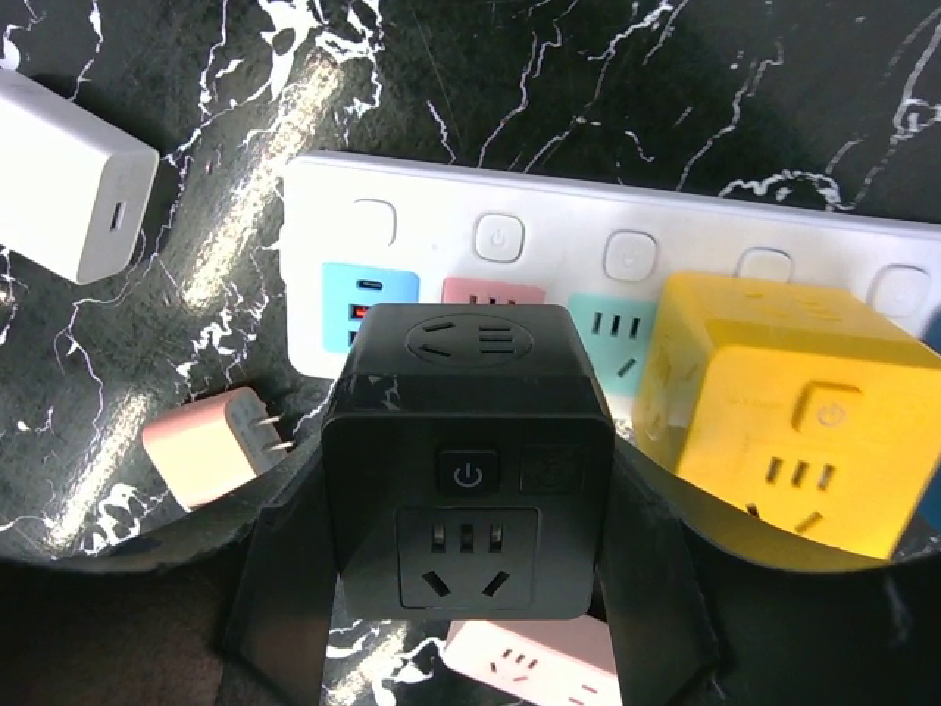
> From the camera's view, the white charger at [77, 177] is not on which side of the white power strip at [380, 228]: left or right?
right
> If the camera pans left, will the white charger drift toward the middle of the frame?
yes
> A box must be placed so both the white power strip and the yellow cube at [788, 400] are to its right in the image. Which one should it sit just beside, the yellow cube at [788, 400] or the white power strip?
the white power strip
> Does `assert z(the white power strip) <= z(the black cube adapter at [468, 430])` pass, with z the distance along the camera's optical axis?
no
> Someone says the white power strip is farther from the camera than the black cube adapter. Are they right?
yes
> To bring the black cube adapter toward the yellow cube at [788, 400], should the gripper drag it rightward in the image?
yes
